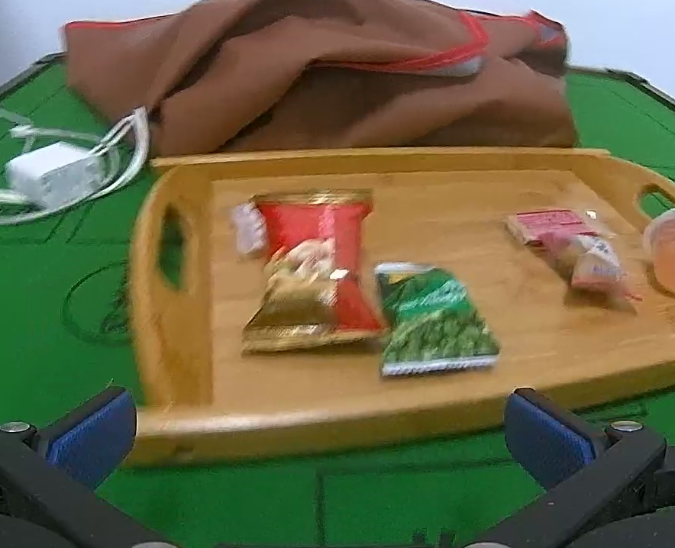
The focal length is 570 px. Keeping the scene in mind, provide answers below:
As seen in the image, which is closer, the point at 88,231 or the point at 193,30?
the point at 88,231

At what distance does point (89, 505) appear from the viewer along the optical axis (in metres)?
0.070

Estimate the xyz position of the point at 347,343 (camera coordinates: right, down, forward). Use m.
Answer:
(0.005, 0.032, 0.262)

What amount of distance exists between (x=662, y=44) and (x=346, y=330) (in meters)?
0.931

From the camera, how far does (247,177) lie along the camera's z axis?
1.325 feet

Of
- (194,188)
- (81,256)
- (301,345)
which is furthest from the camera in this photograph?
(194,188)

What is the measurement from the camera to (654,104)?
734mm

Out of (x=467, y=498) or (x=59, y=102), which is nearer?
(x=467, y=498)

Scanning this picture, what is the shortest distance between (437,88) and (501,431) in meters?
0.276

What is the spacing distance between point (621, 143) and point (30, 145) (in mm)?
610

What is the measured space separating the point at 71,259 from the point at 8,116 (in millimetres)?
344

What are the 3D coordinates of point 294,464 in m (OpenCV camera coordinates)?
(-0.017, 0.075, 0.215)

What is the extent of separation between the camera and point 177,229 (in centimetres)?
35.0

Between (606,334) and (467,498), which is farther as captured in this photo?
(606,334)

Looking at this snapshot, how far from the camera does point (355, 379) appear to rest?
0.244m

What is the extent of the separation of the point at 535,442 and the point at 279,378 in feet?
0.469

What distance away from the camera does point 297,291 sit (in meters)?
0.249

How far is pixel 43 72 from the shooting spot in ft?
2.361

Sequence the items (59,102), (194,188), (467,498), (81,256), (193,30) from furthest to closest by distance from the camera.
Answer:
(59,102) > (193,30) > (194,188) > (81,256) > (467,498)

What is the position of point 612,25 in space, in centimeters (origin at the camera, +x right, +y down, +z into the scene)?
(47.2, -41.8, 82.4)

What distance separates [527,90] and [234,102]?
0.228 m

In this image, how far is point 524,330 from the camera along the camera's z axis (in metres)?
0.276

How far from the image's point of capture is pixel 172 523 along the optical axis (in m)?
0.188
